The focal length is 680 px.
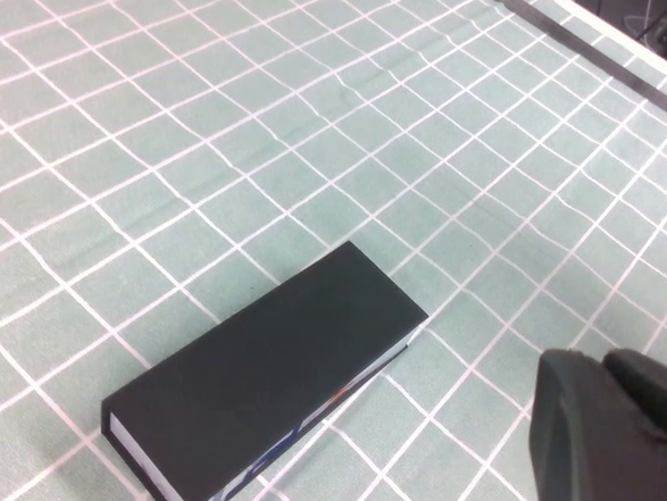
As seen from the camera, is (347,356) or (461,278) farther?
(461,278)

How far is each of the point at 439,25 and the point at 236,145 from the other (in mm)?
250

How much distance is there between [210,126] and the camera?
1.572ft

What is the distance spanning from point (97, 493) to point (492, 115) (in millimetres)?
396

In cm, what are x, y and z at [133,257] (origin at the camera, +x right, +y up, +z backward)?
(-11.5, -0.4, -39.6)

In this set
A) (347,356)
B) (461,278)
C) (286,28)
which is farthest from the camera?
(286,28)

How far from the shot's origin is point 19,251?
38.2 cm

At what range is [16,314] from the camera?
0.356 metres

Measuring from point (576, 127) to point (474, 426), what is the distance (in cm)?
29.5

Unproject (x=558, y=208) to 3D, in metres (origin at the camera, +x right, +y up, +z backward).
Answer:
(0.159, 0.030, -0.487)

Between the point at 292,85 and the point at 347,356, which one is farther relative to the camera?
the point at 292,85

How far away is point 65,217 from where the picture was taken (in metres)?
0.403

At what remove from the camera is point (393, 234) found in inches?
17.51

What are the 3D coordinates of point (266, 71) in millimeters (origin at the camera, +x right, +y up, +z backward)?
(-52, 138, -530)

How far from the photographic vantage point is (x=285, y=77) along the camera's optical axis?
1.736 ft

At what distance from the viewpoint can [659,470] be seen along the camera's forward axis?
0.076 meters

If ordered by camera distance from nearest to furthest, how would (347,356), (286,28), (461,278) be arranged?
(347,356) → (461,278) → (286,28)

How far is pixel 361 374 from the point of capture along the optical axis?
339 millimetres

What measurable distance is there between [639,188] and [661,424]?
0.477 m

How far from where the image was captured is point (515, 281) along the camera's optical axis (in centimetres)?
43.4

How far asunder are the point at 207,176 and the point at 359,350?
0.174m

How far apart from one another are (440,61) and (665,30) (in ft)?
5.824

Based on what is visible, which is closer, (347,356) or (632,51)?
(347,356)
